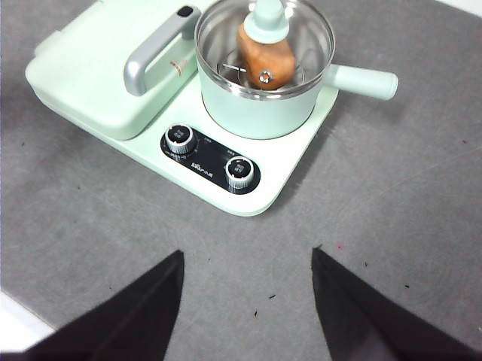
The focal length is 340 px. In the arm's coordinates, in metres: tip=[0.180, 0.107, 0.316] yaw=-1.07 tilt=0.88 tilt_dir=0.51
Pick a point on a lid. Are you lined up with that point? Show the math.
Lid: pixel (301, 37)
Where the gripper would land if it went straight down: (248, 333)
Offset right in the image ≈ 0.063 m
Offset up in the image ≈ 0.321 m
Image right, in the arm's axes = (cos(yaw), sin(yaw)) = (cos(-1.07), sin(-1.07)) = (0.480, -0.877)
Image up, in the arm's axes = (-sin(yaw), cos(yaw)) = (0.877, 0.480)
Move = offset right * image right + offset up * image up = 0.063 * (0.480, -0.877) + 0.321 * (0.877, 0.480) = (0.312, 0.099) m
New position = tip + move = (0.180, 0.107) + (0.312, 0.099) = (0.492, 0.206) m
Length of the move = sqrt(0.312^2 + 0.099^2) = 0.327 m
Lined up (within 0.02 m)? 0.327 >= 0.02, so no
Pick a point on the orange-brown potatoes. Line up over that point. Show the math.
Orange-brown potatoes: pixel (266, 59)
Where the gripper would land if it went straight down: (248, 333)
Offset right in the image ≈ 0.019 m
Offset up in the image ≈ 0.269 m
Image right, in the arm's axes = (cos(yaw), sin(yaw)) = (cos(-1.07), sin(-1.07)) = (0.480, -0.877)
Image up, in the arm's axes = (-sin(yaw), cos(yaw)) = (0.877, 0.480)
Move = offset right * image right + offset up * image up = 0.019 * (0.480, -0.877) + 0.269 * (0.877, 0.480) = (0.245, 0.112) m
New position = tip + move = (0.180, 0.107) + (0.245, 0.112) = (0.425, 0.219) m
Length of the move = sqrt(0.245^2 + 0.112^2) = 0.269 m
Lined up before moving (within 0.02 m)? 0.269 >= 0.02, so no
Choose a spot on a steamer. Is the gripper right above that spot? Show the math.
Steamer: pixel (259, 113)
Where the gripper would land if it went straight down: (248, 333)
Offset right in the image ≈ 0.011 m
Offset up in the image ≈ 0.213 m
Image right, in the arm's axes = (cos(yaw), sin(yaw)) = (cos(-1.07), sin(-1.07)) = (0.480, -0.877)
Image up, in the arm's axes = (-sin(yaw), cos(yaw)) = (0.877, 0.480)
Move = offset right * image right + offset up * image up = 0.011 * (0.480, -0.877) + 0.213 * (0.877, 0.480) = (0.192, 0.093) m
New position = tip + move = (0.180, 0.107) + (0.192, 0.093) = (0.372, 0.200) m
Length of the move = sqrt(0.192^2 + 0.093^2) = 0.213 m
Lined up (within 0.02 m)? 0.213 >= 0.02, so no
